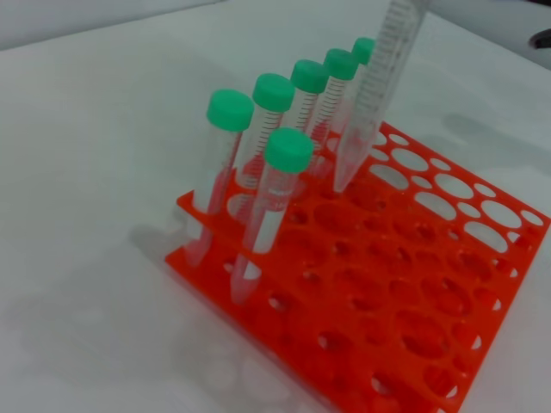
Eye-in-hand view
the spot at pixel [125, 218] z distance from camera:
32.6 centimeters
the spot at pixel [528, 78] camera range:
75.8 centimeters
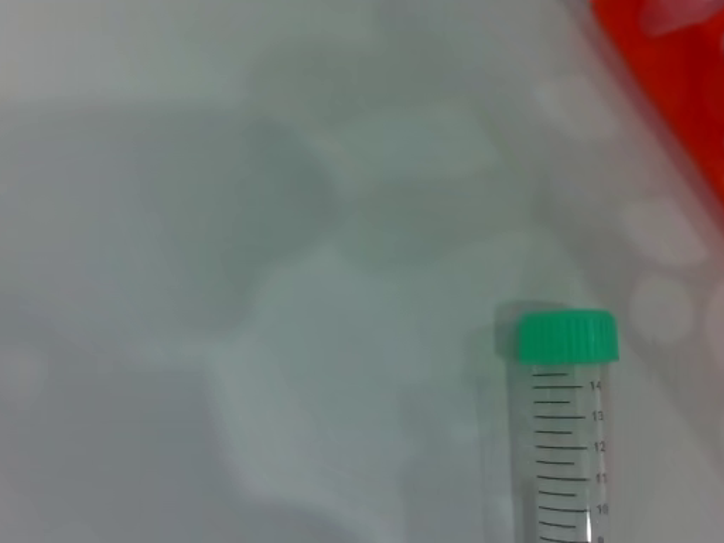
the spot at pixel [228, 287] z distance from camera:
17.8 centimeters
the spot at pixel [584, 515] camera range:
17.7 centimeters
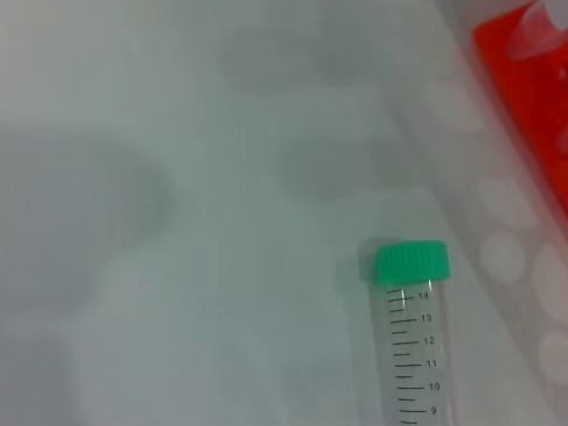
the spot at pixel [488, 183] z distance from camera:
23.2 centimeters
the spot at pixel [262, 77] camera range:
21.2 centimeters
